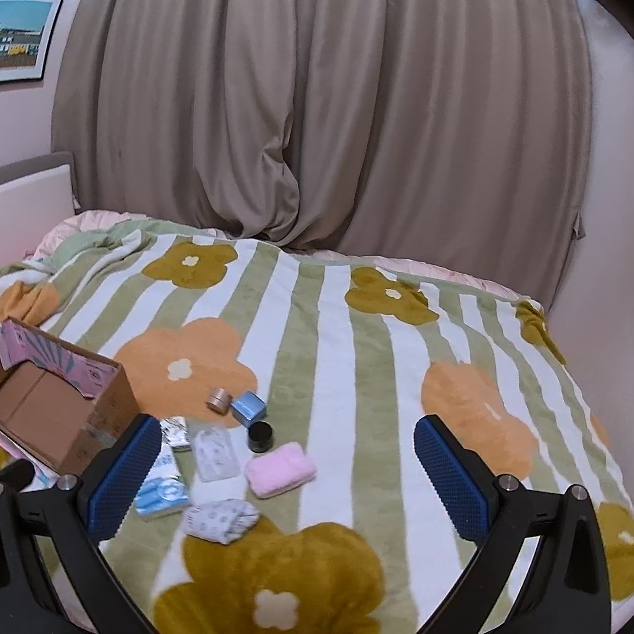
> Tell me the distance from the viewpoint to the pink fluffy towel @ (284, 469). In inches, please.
13 in
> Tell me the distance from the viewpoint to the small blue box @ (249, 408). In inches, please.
16 in
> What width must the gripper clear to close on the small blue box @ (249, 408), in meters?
0.04 m
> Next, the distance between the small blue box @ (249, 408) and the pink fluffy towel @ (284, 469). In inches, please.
4 in
